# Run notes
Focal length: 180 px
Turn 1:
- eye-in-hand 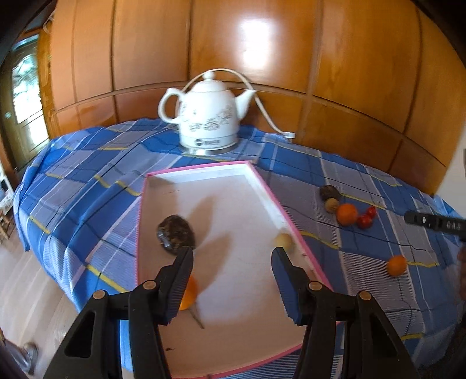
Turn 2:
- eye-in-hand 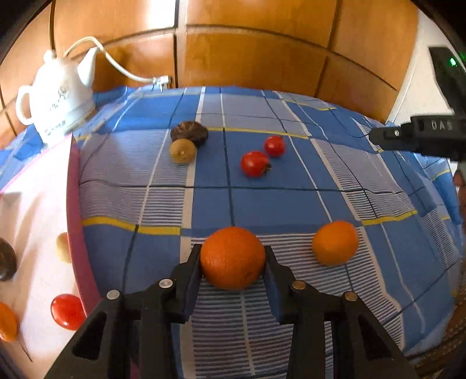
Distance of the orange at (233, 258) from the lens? 4 inches.
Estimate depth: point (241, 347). 3 inches.
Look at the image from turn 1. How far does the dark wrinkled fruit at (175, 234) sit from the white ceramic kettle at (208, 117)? 11 inches.
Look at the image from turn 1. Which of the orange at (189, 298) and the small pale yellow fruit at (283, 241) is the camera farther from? The small pale yellow fruit.
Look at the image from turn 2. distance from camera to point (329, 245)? 4 inches.
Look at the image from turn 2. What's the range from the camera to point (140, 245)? 5 inches.
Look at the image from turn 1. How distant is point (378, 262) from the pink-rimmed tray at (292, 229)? 7 inches.
